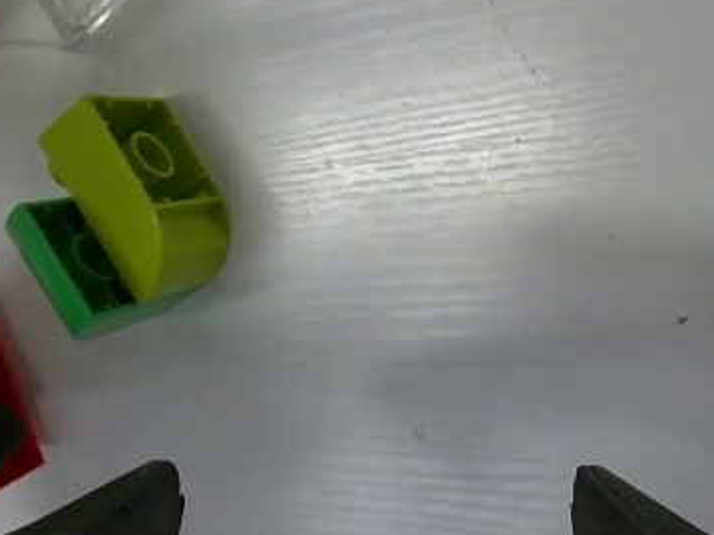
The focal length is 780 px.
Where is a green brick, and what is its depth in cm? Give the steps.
Location: (64, 257)
Endpoints: (10, 218), (139, 321)
Apparent size = √((139 - 10)² + (321 - 218)²) = 165 px
Real size ≈ 3.9 cm
Distance from the camera = focal length × real size / apparent size = 780 × 3.9 / 165 = 18.4 cm
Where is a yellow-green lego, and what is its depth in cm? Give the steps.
Location: (140, 183)
Endpoints: (83, 98), (205, 283)
Apparent size = √((205 - 83)² + (283 - 98)²) = 222 px
Real size ≈ 5.4 cm
Distance from the camera = focal length × real size / apparent size = 780 × 5.4 / 222 = 19.0 cm
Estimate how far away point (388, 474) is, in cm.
22.0
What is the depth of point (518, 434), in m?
0.203
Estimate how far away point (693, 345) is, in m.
0.182
